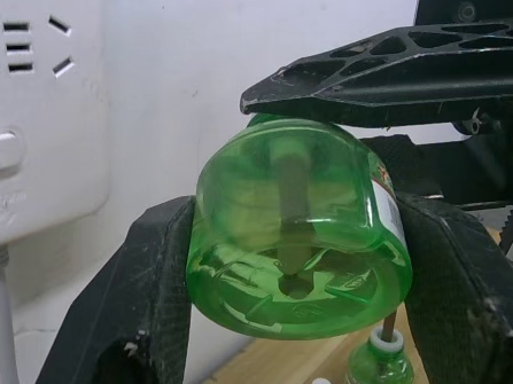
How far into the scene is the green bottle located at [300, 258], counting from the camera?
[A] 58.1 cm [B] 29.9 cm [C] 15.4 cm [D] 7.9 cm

D

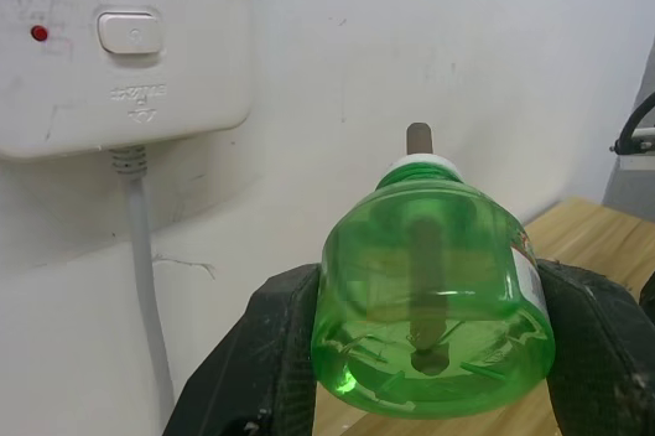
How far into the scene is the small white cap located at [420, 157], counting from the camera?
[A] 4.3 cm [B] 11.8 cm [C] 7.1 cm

B

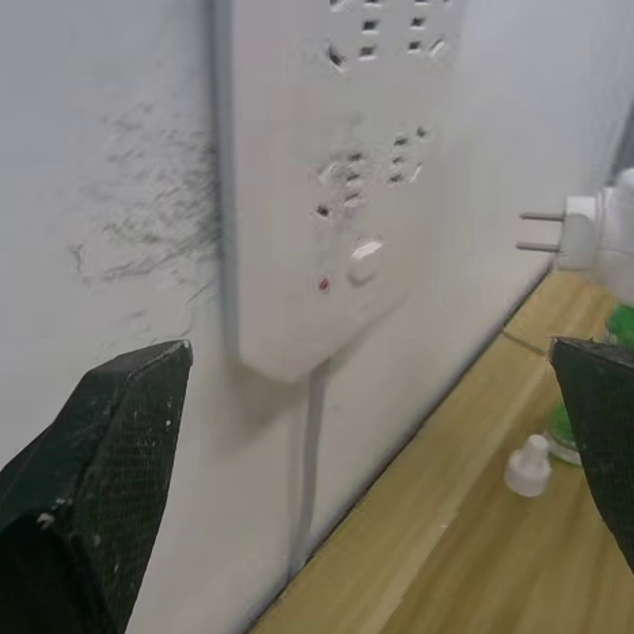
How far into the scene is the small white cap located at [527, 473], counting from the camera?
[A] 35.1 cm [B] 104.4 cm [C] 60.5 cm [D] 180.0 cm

A

